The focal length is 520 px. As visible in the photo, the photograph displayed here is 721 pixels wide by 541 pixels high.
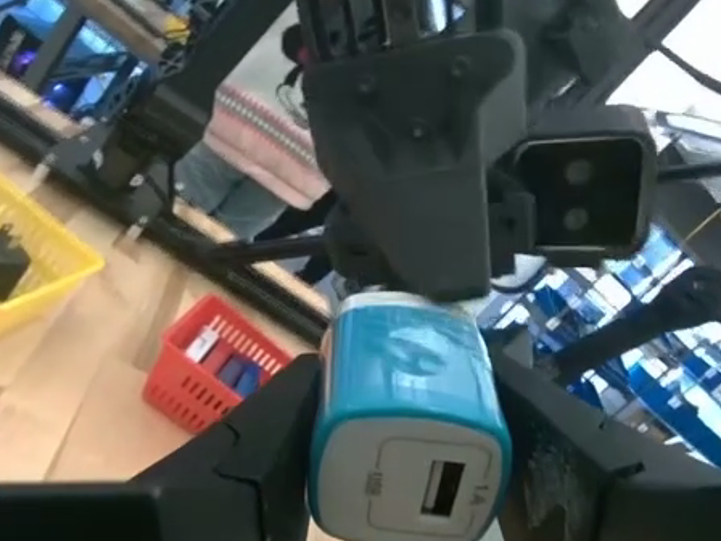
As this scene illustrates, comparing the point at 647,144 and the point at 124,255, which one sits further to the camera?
the point at 124,255

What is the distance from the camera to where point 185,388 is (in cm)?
37.3

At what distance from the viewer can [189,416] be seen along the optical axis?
1.256 feet

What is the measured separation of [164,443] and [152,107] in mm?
326

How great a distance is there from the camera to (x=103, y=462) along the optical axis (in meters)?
0.318

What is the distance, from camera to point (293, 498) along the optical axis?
7.5 centimetres

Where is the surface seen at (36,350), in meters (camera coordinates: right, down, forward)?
(-0.222, 0.055, 0.350)

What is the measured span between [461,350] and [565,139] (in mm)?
124

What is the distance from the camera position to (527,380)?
8.9 cm

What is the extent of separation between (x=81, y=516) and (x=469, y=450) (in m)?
0.055

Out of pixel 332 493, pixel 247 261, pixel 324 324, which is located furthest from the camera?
pixel 324 324

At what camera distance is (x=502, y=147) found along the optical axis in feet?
0.477

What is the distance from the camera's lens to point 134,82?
529mm

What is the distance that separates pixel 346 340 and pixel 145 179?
569 millimetres

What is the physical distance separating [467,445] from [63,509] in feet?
0.182

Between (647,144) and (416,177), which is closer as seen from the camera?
(416,177)

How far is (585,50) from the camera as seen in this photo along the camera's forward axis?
0.225m

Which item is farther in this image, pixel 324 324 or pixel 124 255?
pixel 324 324

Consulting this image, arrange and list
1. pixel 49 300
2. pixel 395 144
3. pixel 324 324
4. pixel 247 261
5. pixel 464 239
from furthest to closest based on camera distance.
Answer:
pixel 324 324 → pixel 247 261 → pixel 49 300 → pixel 395 144 → pixel 464 239

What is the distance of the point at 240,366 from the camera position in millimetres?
446

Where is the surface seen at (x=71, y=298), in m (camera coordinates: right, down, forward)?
(-0.235, 0.023, 0.417)

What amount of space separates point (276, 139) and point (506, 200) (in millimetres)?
1045

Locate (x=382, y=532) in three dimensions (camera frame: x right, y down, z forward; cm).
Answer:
(0.3, 4.2, 8.2)
